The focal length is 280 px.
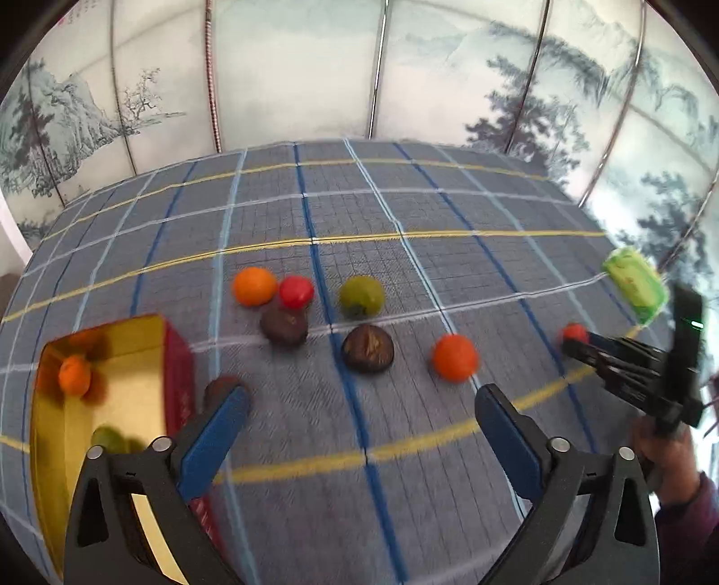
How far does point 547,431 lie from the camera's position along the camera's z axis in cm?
18.4

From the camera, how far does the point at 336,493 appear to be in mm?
152

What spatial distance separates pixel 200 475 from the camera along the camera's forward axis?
0.205 ft

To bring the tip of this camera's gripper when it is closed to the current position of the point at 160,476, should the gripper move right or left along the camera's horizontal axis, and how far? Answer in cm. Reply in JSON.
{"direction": "left", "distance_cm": 5.2}

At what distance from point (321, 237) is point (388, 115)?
70.1 cm

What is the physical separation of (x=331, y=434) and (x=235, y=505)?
9.0 cm

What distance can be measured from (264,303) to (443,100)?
0.860 meters

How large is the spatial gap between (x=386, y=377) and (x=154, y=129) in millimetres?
1076

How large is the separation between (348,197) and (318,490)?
1.117ft

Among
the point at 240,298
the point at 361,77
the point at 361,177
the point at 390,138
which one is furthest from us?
the point at 390,138

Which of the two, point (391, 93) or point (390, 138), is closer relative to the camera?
point (391, 93)

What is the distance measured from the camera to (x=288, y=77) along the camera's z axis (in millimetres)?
575

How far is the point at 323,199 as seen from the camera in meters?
0.352

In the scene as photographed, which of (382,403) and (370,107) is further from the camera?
(370,107)

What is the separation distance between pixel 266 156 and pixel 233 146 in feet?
1.382

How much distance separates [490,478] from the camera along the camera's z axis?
0.163m

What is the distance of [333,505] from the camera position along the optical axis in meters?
0.147

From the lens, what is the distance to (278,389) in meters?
0.195

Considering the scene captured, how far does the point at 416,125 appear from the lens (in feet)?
2.491

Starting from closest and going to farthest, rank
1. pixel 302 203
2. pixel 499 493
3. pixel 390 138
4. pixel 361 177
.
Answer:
pixel 499 493 < pixel 302 203 < pixel 361 177 < pixel 390 138

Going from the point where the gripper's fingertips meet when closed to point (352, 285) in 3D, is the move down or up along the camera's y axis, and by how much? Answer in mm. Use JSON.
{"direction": "up", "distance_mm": 51}

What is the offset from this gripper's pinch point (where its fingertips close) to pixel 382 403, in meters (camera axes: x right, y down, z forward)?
(0.017, 0.039, 0.065)

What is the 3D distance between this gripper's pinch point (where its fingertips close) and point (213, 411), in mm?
71

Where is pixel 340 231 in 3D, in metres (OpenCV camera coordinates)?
(-0.023, -0.084, 0.312)

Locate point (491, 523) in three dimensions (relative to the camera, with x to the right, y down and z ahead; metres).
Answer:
(0.097, 0.162, 0.139)

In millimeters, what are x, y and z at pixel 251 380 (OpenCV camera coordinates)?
(-84, 58, 197)

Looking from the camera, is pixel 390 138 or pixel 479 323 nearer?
pixel 479 323
